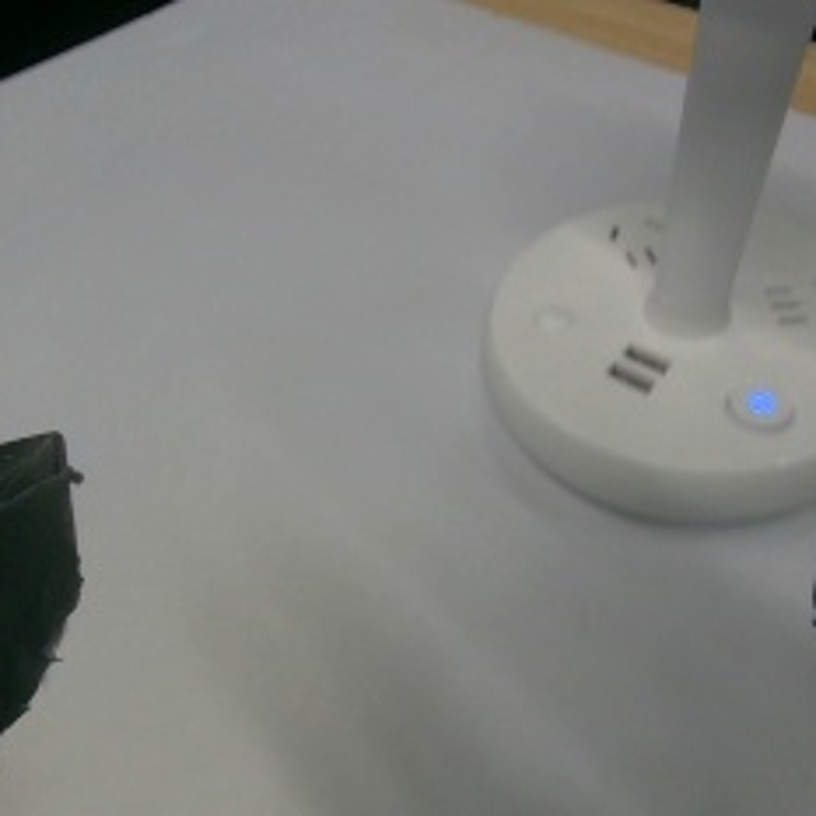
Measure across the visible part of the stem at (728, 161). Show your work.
Real span ≈ 2.1 cm
Edges: (677, 146), (764, 172)
Apparent span = √((764 - 677)² + (172 - 146)²) = 91 px
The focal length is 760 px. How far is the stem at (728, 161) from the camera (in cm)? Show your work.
Distance = focal length · real span / apparent span = 760 · 2.1 / 91 = 17.5 cm
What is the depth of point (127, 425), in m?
0.27
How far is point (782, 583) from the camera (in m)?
0.20
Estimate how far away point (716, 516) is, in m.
0.20
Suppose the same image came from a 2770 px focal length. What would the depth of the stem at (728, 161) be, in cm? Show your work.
Distance = focal length · real span / apparent span = 2770 · 2.1 / 91 = 63.9 cm
